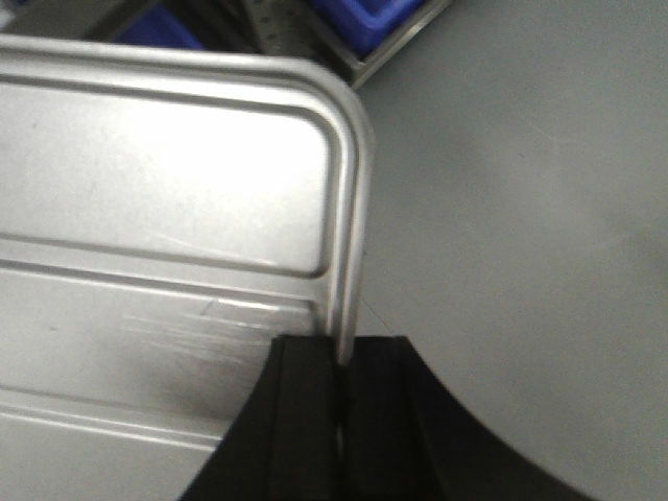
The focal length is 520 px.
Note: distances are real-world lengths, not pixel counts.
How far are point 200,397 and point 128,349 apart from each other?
2.1 centimetres

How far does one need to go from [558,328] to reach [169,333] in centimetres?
94.9

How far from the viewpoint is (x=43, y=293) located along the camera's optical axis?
4.86 inches

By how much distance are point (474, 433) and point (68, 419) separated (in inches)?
4.16

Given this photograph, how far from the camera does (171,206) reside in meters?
0.115

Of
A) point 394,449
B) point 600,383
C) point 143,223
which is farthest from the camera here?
point 600,383

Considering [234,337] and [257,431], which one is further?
[234,337]

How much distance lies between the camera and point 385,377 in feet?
0.318

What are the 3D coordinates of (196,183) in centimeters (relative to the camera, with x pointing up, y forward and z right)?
(1.2, 11.9, -3.1)

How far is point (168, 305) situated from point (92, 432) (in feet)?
0.137

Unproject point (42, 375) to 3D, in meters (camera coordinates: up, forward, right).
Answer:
(-0.036, 0.131, -0.073)

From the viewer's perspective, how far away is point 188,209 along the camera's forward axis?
0.376 feet

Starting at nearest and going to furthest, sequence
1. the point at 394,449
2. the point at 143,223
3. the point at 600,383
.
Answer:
the point at 394,449 < the point at 143,223 < the point at 600,383

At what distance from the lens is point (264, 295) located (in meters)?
0.118

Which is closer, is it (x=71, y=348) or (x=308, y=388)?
(x=308, y=388)

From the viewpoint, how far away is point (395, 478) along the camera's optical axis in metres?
0.075

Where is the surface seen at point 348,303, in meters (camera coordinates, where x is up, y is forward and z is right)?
(-0.015, 0.114, 0.003)

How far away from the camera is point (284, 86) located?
0.109 m

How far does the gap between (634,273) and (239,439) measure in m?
1.069

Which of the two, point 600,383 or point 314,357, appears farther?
point 600,383

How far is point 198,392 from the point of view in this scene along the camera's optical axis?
0.127 metres

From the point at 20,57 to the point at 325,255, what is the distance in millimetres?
80

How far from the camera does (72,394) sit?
13.1 centimetres
